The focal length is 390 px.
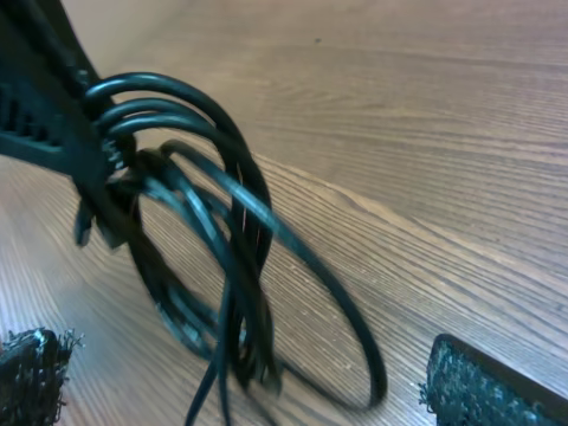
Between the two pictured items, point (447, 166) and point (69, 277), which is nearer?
point (447, 166)

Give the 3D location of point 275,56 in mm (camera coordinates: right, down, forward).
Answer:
(-15, -246, 603)

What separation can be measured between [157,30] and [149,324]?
2.515 feet

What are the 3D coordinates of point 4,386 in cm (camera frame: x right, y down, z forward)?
(-5.1, 3.1, 6.5)

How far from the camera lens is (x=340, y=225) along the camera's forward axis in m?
0.357

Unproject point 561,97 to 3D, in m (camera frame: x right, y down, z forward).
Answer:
(0.247, -0.103, 0.361)

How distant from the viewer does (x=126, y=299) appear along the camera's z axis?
0.394 meters

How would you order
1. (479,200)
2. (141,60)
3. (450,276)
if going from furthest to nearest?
(141,60), (479,200), (450,276)

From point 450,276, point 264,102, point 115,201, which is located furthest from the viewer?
point 264,102

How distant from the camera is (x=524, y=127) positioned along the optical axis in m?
0.354

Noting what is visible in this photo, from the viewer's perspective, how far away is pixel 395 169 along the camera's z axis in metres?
0.375

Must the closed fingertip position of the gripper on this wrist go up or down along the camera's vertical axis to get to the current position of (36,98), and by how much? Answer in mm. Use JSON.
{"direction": "up", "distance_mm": 66}

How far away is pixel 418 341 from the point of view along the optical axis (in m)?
0.274

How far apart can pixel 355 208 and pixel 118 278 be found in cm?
26.8

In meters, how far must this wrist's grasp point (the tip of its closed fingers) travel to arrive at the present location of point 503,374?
0.053

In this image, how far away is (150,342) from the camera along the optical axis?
0.350 m

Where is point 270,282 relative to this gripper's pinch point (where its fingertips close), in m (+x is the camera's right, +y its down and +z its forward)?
(-0.005, 0.028, 0.250)

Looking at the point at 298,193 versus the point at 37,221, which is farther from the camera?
the point at 37,221

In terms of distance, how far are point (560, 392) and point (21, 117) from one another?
298mm

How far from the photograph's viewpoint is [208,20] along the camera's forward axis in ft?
2.650

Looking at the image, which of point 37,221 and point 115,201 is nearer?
point 115,201

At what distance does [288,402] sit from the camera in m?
0.277

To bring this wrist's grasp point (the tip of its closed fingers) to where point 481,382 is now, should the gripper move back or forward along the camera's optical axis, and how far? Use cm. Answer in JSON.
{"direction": "back", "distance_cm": 1.8}

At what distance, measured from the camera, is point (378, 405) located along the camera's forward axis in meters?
0.258

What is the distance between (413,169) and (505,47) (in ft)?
0.621

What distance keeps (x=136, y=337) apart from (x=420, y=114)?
0.363m

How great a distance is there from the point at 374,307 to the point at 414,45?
0.350 m
